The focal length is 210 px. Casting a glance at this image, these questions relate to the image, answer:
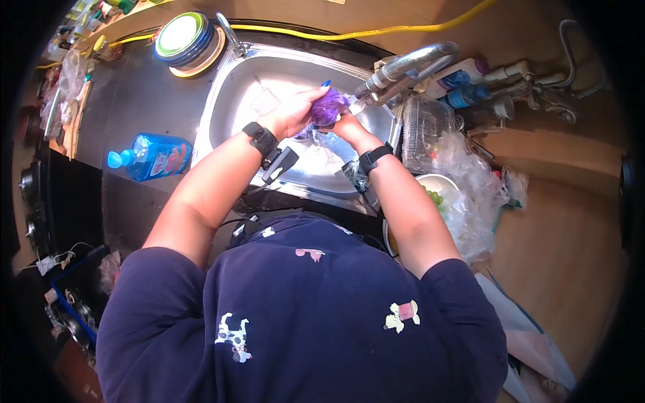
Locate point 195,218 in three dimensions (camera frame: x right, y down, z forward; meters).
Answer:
(-0.159, 0.018, 0.231)

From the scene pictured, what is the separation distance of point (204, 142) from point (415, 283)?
2.009 ft

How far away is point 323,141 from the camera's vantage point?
2.307ft

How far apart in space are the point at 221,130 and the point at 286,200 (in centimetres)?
32.4

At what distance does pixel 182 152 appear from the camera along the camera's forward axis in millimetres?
477

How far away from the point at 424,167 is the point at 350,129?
0.304m

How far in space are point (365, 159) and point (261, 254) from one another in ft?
0.832

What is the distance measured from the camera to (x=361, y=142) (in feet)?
1.238

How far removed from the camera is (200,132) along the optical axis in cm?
51.5

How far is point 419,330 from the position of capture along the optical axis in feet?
0.495

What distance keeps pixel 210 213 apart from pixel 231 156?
84 mm

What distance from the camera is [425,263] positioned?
246 mm

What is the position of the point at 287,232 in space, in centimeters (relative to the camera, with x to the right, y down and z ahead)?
(-5.0, 4.5, 31.7)

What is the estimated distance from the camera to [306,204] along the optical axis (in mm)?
592

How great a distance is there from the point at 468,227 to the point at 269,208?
2.011 ft

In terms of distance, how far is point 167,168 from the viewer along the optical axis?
433mm

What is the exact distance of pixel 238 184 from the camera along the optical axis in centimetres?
28.7

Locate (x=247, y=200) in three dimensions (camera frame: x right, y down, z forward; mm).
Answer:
(-216, -11, 598)
